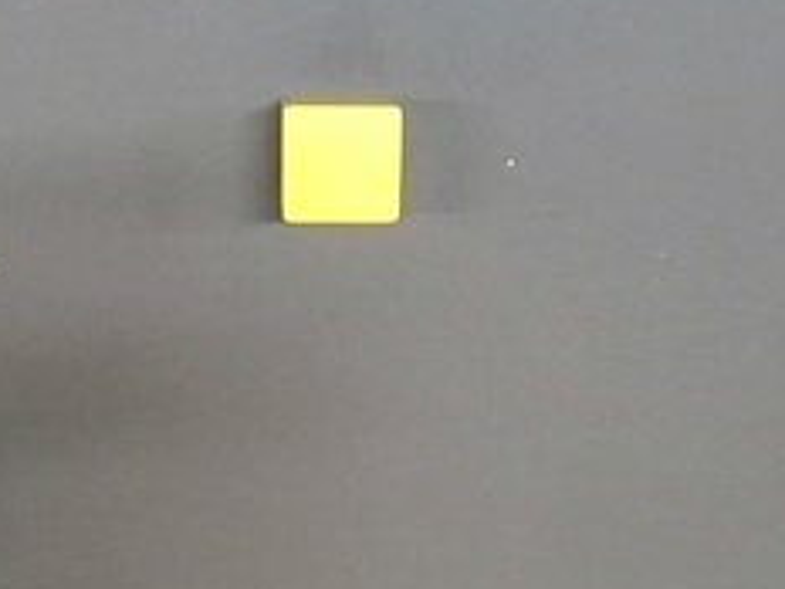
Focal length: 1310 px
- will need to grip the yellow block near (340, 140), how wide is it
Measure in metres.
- About 0.05 m.
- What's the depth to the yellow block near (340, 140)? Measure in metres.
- About 0.56 m.
